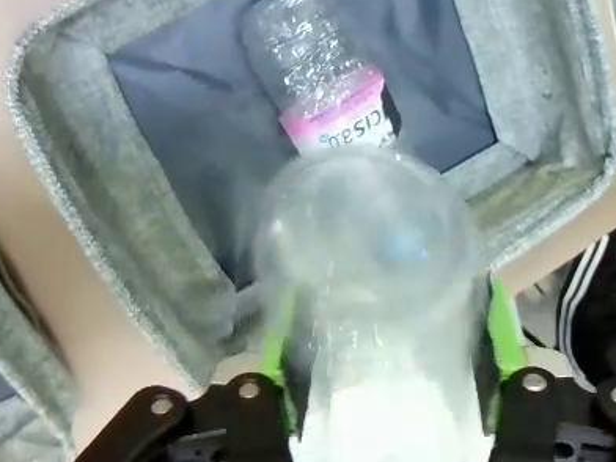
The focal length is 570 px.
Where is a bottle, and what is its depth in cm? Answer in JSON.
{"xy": [326, 90], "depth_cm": 28.6}
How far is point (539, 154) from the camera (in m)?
0.38
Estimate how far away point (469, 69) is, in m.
0.36
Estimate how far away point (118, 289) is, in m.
0.23
